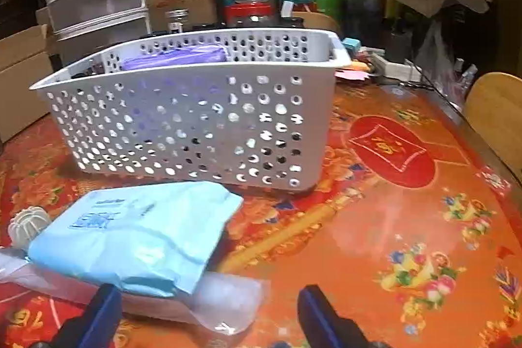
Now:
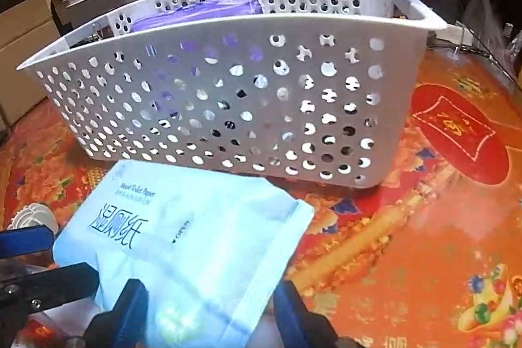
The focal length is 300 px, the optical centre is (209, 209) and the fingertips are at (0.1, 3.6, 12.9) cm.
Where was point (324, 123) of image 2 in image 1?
[263, 139]
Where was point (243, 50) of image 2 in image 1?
[207, 87]
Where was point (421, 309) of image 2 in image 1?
[348, 274]
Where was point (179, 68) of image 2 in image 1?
[161, 98]
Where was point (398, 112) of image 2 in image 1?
[320, 131]
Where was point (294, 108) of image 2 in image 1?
[241, 128]
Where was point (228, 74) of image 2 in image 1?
[196, 104]
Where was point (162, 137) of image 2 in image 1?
[144, 152]
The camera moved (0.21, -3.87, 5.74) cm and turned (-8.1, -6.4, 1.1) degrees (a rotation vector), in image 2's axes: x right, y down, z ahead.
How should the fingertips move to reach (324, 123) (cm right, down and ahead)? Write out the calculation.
Match in image 1: (263, 139)
Lens distortion: too large to triangulate
Depth by eye ≈ 15.0 cm
Right of the camera ≈ 6.3 cm
Down from the camera ≈ -4.7 cm
Offset = (right, down, depth) − fingertips = (6.3, -4.7, 15.0) − (0.1, 3.6, 12.9) = (6.2, -8.3, 2.1) cm
Between the fingers? no
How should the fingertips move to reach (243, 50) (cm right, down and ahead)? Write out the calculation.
Match in image 1: (207, 87)
Lens distortion: too large to triangulate
Depth by eye ≈ 12.9 cm
Right of the camera ≈ 1.7 cm
Down from the camera ≈ -7.6 cm
Offset = (right, down, depth) − fingertips = (1.7, -7.6, 12.9) − (0.1, 3.6, 12.9) = (1.6, -11.2, 0.0) cm
Between the fingers? no
